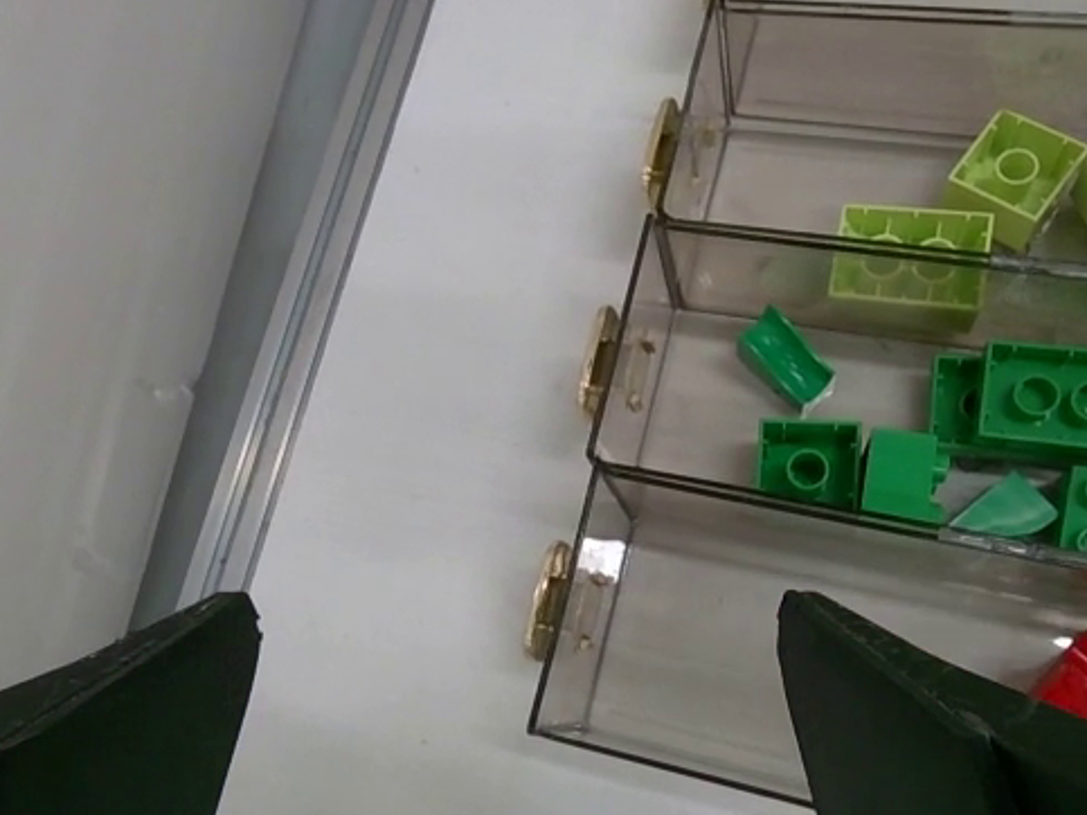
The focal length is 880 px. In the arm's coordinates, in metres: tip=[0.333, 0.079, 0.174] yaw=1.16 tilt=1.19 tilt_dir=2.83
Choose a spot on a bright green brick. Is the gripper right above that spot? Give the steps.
Bright green brick: at (1016, 174)
Where the gripper would land: (640, 693)
Offset right in the image ≈ 0.137 m
Offset up in the image ≈ 0.164 m
Image right, in the arm's axes = (cos(yaw), sin(yaw)) = (cos(1.16), sin(1.16)) = (0.399, 0.917)
Image up, in the arm's axes = (-sin(yaw), cos(yaw)) = (-0.917, 0.399)
Move = offset right × image right + offset up × image up = 0.137 × (0.399, 0.917) + 0.164 × (-0.917, 0.399) = (-0.096, 0.191) m
Target = tip + move = (0.333, 0.079) + (-0.096, 0.191) = (0.237, 0.270) m
Distance to move = √((-0.096)² + 0.191²) = 0.214 m
Lined up (within 0.02 m)? 0.214 ≥ 0.02, so no
